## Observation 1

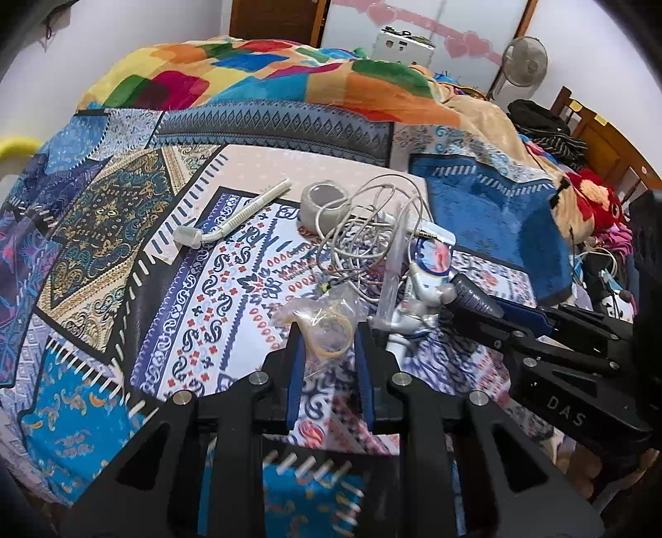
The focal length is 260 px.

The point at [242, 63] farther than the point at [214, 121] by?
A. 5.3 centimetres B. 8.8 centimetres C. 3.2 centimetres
B.
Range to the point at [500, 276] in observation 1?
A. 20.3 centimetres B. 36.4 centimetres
A.
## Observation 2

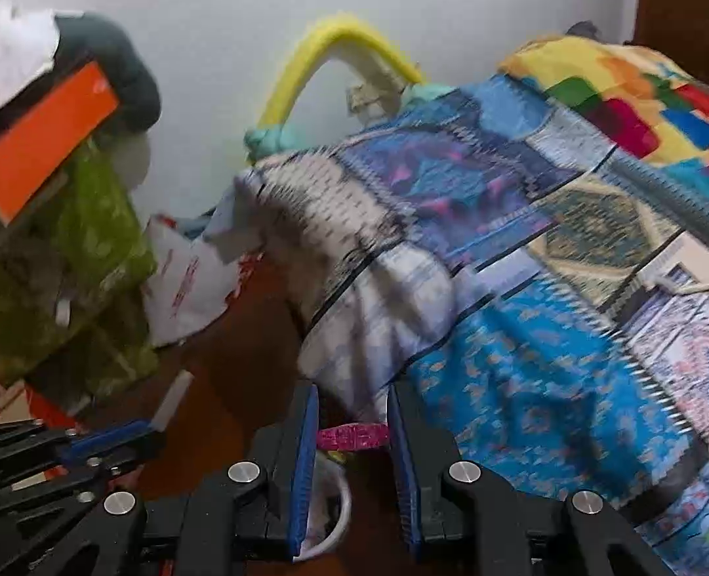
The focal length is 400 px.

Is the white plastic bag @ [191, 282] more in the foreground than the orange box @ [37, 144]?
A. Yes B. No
B.
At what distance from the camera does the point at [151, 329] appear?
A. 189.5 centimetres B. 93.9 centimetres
B.
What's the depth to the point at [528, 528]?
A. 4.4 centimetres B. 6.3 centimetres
B.
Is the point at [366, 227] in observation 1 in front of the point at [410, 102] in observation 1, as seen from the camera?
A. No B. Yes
B.
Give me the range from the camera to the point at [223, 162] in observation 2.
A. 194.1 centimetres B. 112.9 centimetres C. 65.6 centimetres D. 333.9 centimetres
B.
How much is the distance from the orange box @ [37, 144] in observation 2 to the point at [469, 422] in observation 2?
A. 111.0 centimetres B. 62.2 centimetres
B.
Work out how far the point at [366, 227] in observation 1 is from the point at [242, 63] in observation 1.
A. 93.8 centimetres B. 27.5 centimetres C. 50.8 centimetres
C.
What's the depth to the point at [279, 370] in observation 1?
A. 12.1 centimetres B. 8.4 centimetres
B.
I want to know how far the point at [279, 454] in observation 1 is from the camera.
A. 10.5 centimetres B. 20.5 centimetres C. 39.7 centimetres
A.
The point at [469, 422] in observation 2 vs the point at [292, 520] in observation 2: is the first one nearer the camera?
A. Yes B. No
B.
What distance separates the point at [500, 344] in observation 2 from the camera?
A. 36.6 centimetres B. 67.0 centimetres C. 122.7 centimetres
A.
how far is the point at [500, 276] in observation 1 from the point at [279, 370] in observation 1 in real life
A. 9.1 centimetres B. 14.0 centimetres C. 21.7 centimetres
C.
